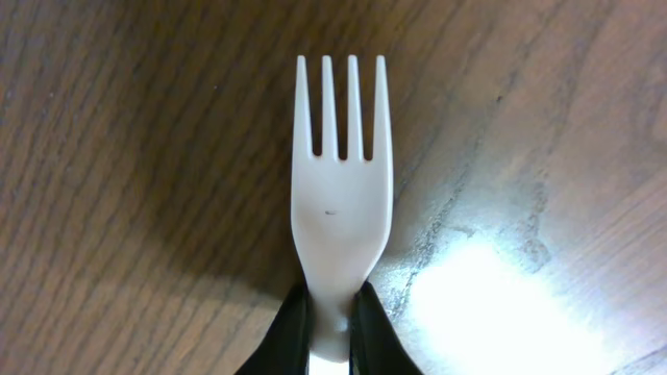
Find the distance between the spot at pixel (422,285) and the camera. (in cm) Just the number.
9.5
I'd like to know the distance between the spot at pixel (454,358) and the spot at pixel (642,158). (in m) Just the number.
0.073
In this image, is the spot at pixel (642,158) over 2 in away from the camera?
yes
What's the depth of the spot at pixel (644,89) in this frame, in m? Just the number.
0.077
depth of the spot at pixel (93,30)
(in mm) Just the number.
80
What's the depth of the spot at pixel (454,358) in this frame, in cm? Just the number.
10.1
